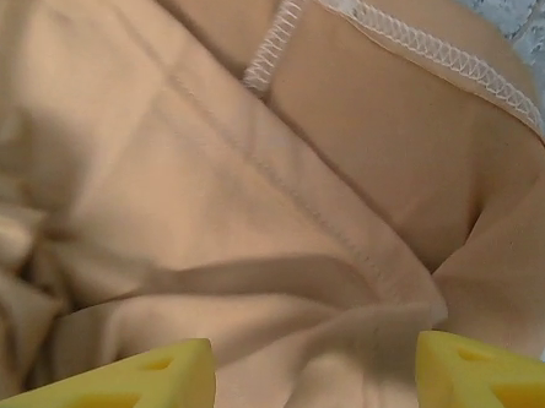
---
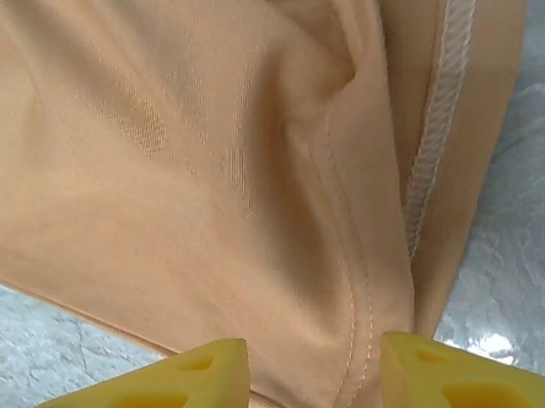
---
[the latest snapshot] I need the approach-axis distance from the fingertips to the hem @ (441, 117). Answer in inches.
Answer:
1.7 in
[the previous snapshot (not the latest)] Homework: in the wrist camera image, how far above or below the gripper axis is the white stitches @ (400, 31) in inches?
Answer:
2.0 in up
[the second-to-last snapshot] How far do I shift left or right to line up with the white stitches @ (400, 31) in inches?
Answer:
1.0 in to the right
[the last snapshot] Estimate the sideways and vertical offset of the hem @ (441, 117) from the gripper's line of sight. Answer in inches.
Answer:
1.3 in to the right, 1.4 in up
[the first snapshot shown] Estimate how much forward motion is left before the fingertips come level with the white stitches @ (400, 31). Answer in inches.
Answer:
2.8 in
